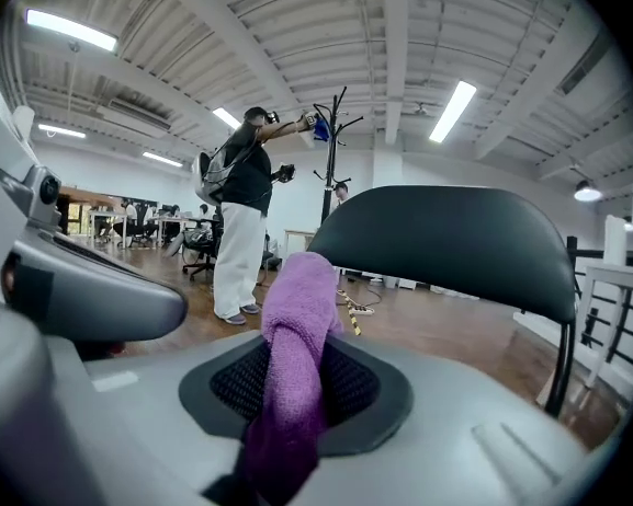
> Is the point at <433, 353> nearer to the point the photo was taken from than the point at <165, 301>? Format: JSON
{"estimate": false}
> If you measured straight from the point at <385, 289> to the point at <173, 188> with a ruler, what would you get, in centimeters? Format: JSON
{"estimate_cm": 637}
> Tell which is farther away: the point at <402, 134> or the point at <173, 188>. Format: JSON
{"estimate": "point at <173, 188>"}
> Depth estimate for the point at <385, 289>, please. Use centimeters. Format: JSON
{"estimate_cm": 250}
> The point at <392, 354> — depth, in centimeters? Format: JSON
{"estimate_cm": 7}
